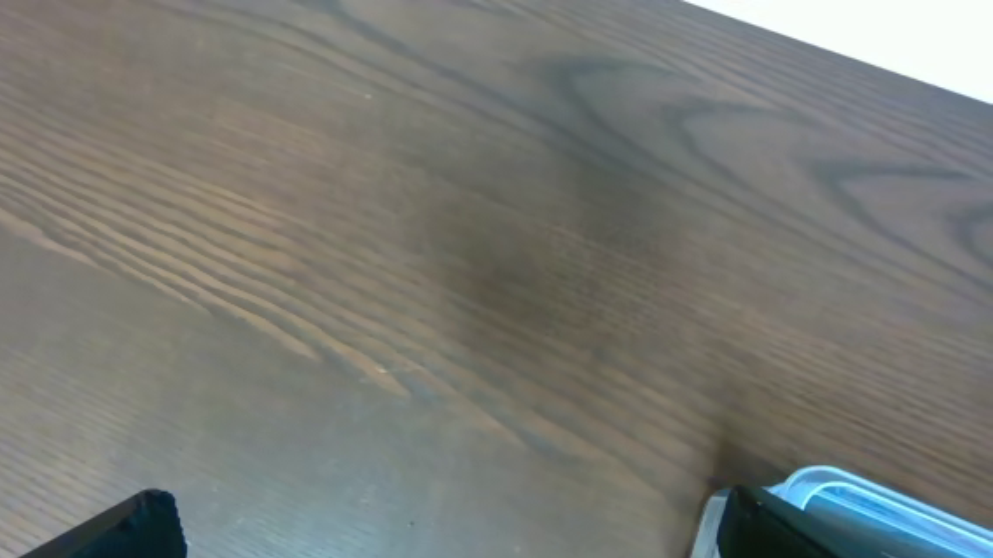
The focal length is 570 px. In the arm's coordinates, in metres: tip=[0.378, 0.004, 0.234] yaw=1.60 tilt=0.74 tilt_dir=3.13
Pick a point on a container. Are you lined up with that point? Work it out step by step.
Container: pixel (878, 508)
Spot straight below the gripper: (418, 491)
Error right in the image ≈ 0.266 m
Error up in the image ≈ -0.009 m
Image right, in the arm's axes = (cos(yaw), sin(yaw)) = (cos(1.60), sin(1.60)) = (-0.029, 1.000)
Image up, in the arm's axes = (-sin(yaw), cos(yaw)) = (-1.000, -0.029)
Move = error right · image right + error up · image up = 0.266 · (-0.029, 1.000) + (-0.009) · (-1.000, -0.029) = (0.001, 0.266) m
New position = tip + move = (0.378, 0.004) + (0.001, 0.266) = (0.379, 0.270) m
Distance to move = √(0.001² + 0.266²) = 0.266 m
Lined up (within 0.02 m)? 0.266 ≥ 0.02, so no
